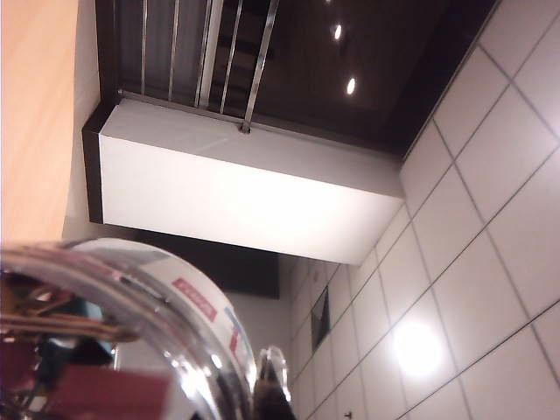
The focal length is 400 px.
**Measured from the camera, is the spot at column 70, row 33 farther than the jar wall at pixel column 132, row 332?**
yep

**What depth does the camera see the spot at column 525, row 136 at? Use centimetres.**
209.4cm

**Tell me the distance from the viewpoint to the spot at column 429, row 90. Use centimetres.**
310.1cm

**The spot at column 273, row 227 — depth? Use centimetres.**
337.6cm

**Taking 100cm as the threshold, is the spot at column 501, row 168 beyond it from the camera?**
yep

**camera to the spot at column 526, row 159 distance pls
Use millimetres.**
2057mm

